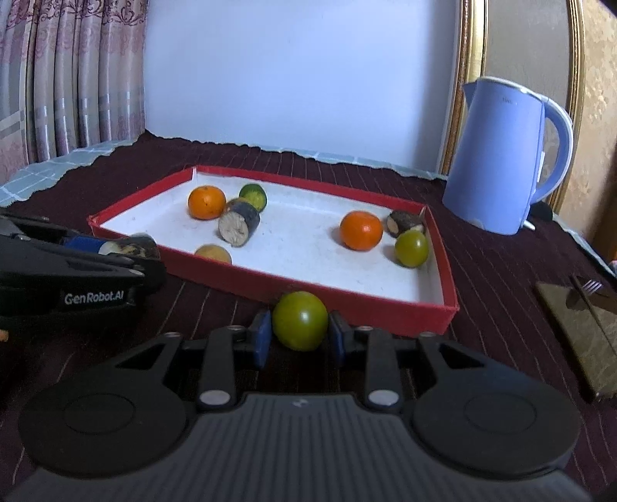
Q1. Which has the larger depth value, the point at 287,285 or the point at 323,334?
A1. the point at 287,285

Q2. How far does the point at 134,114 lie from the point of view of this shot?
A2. 102.8cm

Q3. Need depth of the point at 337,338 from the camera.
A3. 10.5cm

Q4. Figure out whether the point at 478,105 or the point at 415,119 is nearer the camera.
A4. the point at 478,105

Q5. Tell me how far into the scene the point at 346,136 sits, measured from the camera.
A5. 83.8cm

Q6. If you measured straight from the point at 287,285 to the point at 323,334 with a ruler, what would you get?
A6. 5.4cm

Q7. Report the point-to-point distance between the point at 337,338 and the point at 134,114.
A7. 134.1cm

